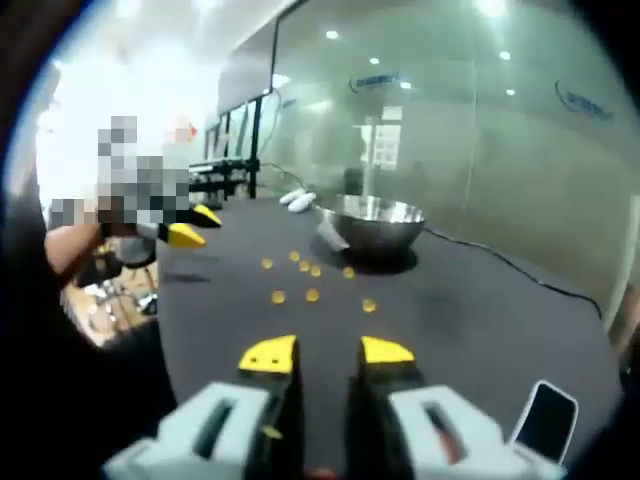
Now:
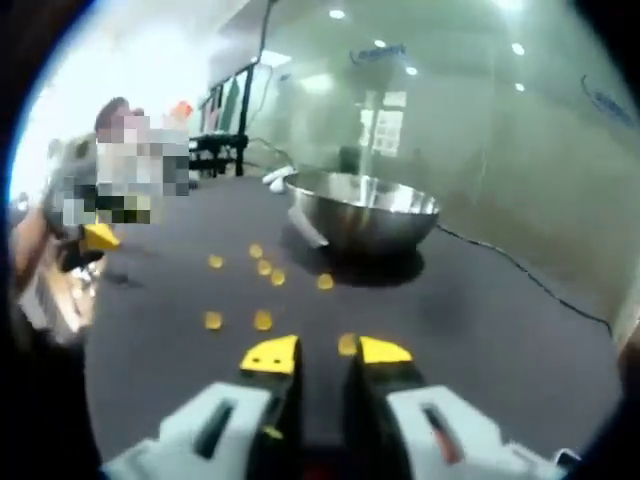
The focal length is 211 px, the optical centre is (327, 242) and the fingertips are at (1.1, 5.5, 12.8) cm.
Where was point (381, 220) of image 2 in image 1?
[383, 229]
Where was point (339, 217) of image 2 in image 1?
[355, 228]
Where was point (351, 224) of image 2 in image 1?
[364, 233]
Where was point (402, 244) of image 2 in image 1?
[397, 246]
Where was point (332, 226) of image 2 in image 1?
[351, 235]
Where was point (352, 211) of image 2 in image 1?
[364, 224]
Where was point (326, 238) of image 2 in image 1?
[348, 243]
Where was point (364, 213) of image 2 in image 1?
[372, 225]
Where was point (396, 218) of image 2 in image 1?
[394, 227]
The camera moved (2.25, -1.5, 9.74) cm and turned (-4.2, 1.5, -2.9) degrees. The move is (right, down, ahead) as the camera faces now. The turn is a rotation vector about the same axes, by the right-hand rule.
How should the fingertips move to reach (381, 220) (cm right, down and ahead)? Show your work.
Match in image 1: (383, 229)
Lens distortion: small
Corrected for the turn = (383, 229) rotated by (4.2, -1.5, 2.9) degrees = (378, 216)
Disparity in y = 216 − 220 = -4 px, too small to triangulate
Depth ≈ 17.3 cm
Right of the camera = (x − centre x) × depth / focal length = (381 − 327) × 17.3 / 211 = 4.4 cm
Down from the camera = (y − centre y) × depth / focal length = (220 − 242) × 17.3 / 211 = -1.8 cm
Offset = (right, down, depth) − fingertips = (4.4, -1.8, 17.3) − (1.1, 5.5, 12.8) = (3.3, -7.3, 4.5) cm
Between the fingers? no
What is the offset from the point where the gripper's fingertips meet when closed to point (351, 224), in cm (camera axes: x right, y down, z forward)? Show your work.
Match in image 1: (364, 233)
Lens distortion: small
Corrected for the turn = (364, 233) rotated by (4.2, -1.5, 2.9) degrees = (359, 219)
Disparity in x = 359 − 351 = 8 px, too small to triangulate
Depth ≈ 18.0 cm
Right of the camera = (x − centre x) × depth / focal length = (351 − 327) × 18.0 / 211 = 2.0 cm
Down from the camera = (y − centre y) × depth / focal length = (224 − 242) × 18.0 / 211 = -1.5 cm
Offset = (right, down, depth) − fingertips = (2.0, -1.5, 18.0) − (1.1, 5.5, 12.8) = (0.9, -7.0, 5.2) cm
Between the fingers? no
